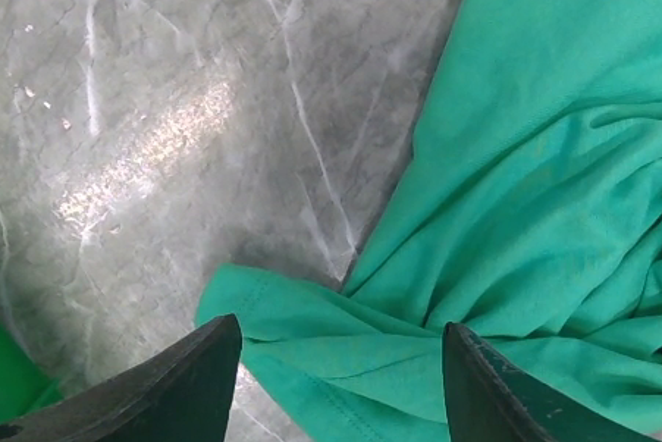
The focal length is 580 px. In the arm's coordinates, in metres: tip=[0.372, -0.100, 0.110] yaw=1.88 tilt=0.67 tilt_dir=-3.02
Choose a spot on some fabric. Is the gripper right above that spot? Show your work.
Fabric: at (614, 204)
Where the gripper would land: (316, 254)
Gap right in the picture ≈ 0.109 m
Gap up in the picture ≈ 0.025 m
Picture right, in the arm's axes = (cos(yaw), sin(yaw)) = (cos(1.88), sin(1.88)) = (-0.304, 0.953)
Picture up, in the arm's axes = (-sin(yaw), cos(yaw)) = (-0.953, -0.304)
Move = gap right * picture right + gap up * picture up = 0.109 * (-0.304, 0.953) + 0.025 * (-0.953, -0.304) = (-0.057, 0.096) m
New position = tip + move = (0.372, -0.100) + (-0.057, 0.096) = (0.315, -0.004) m
Length of the move = sqrt((-0.057)^2 + 0.096^2) = 0.112 m
Lined up (within 0.02 m)? 0.112 >= 0.02, so no
